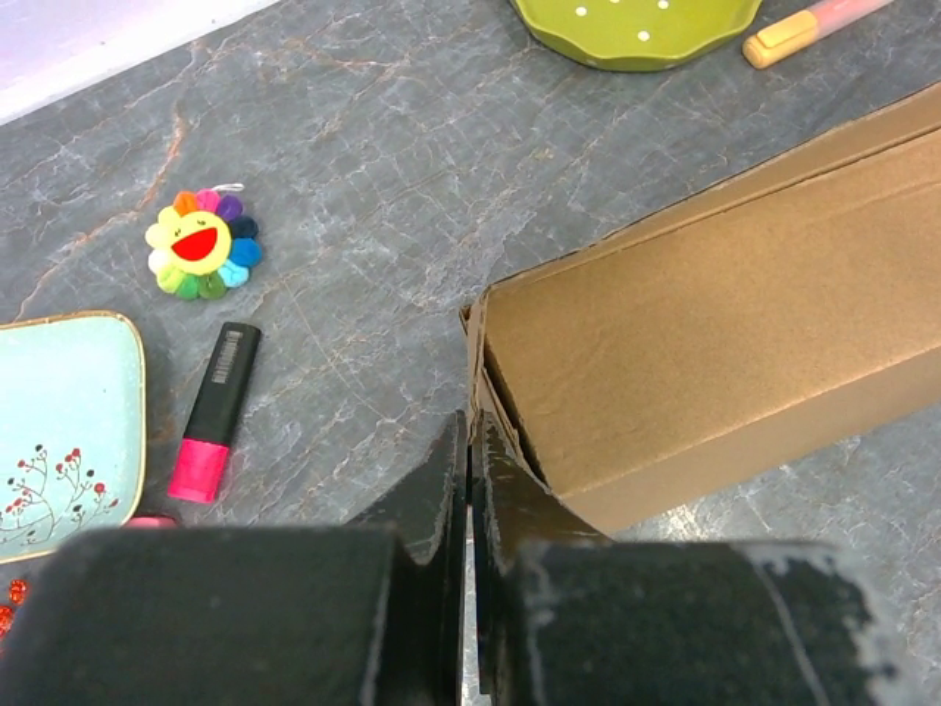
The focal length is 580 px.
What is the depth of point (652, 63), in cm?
37.9
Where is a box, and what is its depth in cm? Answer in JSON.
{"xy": [753, 324], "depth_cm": 16.5}
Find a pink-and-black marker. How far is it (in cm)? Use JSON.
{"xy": [213, 418], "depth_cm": 32.8}
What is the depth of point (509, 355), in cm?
16.2
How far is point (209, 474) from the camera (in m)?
0.322
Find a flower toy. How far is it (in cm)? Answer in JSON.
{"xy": [203, 256], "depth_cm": 35.4}
